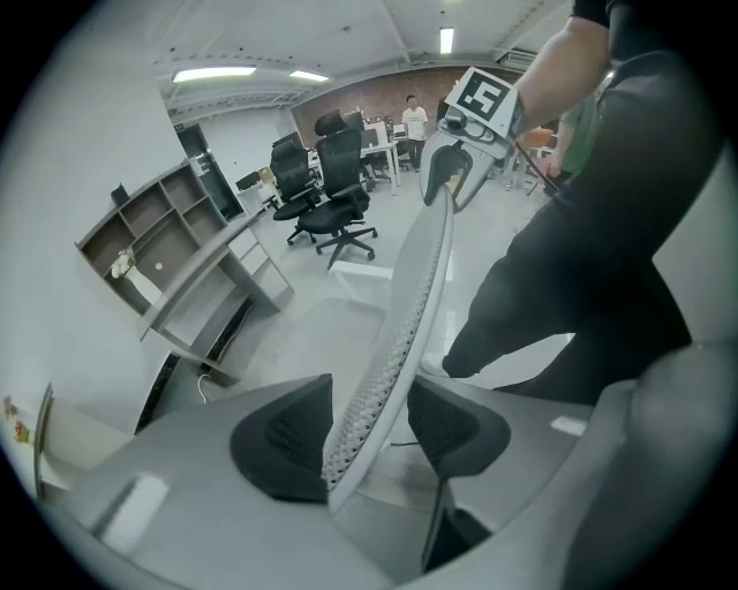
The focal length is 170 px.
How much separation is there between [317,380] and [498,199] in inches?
117.56

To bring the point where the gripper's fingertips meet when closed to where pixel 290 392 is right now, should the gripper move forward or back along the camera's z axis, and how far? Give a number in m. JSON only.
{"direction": "back", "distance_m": 0.046}

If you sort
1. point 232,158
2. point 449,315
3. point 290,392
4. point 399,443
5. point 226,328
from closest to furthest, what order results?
point 290,392
point 399,443
point 449,315
point 226,328
point 232,158

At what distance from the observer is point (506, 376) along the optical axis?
0.741m

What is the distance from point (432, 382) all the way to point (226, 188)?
506.8cm

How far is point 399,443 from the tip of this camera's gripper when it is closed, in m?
0.878

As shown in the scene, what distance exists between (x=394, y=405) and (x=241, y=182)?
4738 millimetres

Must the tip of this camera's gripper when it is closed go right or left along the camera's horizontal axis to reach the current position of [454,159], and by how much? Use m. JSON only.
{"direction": "right", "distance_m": 0.131}

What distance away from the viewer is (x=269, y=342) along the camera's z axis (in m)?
1.198

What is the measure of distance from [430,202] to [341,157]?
1.433 m

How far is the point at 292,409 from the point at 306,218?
1.649 meters

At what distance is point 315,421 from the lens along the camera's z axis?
72mm

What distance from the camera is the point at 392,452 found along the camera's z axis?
64.7 centimetres

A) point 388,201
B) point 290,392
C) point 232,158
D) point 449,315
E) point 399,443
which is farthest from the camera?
point 232,158

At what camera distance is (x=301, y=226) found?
56.14 inches

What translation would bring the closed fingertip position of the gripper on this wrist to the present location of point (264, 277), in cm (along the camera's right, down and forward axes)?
(-80.5, -17.9, 110.9)

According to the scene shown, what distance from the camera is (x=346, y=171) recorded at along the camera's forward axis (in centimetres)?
127.2

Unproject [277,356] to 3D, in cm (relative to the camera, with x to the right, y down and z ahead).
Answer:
(-64.5, 44.9, 111.1)

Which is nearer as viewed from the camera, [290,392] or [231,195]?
[290,392]

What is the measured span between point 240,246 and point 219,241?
13.9cm

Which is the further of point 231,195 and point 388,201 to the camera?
point 231,195

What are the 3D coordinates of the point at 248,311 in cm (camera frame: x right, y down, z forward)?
(-114.9, 17.6, 147.2)

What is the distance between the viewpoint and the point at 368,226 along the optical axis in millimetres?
2009

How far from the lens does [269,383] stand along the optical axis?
98.8 cm

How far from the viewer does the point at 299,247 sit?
2.061 meters

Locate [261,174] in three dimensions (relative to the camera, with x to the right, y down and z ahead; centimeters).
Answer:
(-209.2, -232.5, 268.5)
